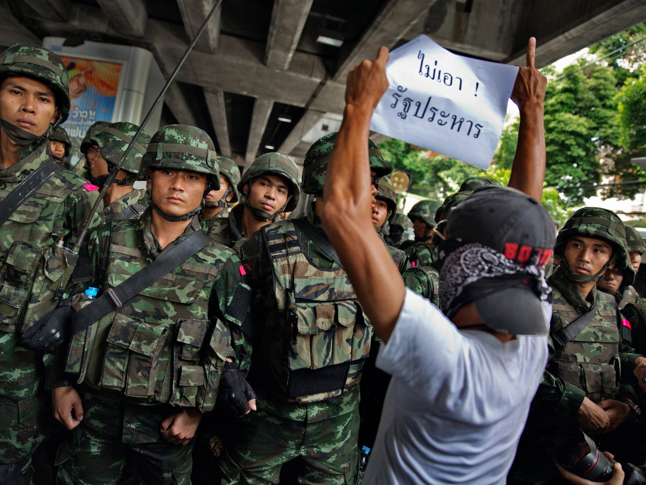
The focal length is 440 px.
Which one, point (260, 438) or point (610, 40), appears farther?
point (610, 40)

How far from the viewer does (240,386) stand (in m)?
2.21

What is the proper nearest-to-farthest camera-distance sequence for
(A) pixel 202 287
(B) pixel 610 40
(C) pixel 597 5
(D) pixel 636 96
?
(A) pixel 202 287
(C) pixel 597 5
(D) pixel 636 96
(B) pixel 610 40

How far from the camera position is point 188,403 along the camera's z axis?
219 centimetres

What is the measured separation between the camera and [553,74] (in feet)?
98.0

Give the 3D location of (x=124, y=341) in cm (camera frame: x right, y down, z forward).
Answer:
(-97, 49, 215)

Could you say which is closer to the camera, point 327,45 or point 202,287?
point 202,287

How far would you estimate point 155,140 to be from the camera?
2.52 metres

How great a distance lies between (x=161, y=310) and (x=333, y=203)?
56.5 inches

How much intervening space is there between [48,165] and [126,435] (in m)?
1.68

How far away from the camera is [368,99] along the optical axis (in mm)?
1279

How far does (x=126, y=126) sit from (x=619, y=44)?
3424cm

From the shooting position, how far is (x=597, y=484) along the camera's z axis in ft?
8.09

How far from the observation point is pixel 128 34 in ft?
22.5

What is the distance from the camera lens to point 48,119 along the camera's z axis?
276cm

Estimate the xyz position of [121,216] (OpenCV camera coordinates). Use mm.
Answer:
(-1723, -219, 3733)

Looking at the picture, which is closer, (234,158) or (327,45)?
(327,45)

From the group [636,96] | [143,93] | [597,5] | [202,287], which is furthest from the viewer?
[636,96]

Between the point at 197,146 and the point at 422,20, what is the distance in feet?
16.8

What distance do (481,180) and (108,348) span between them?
3960mm

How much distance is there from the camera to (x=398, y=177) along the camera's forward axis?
11.3 metres

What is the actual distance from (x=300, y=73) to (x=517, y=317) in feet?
25.1

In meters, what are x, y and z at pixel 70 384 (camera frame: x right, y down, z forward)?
(-1.34, 0.75, 2.30)
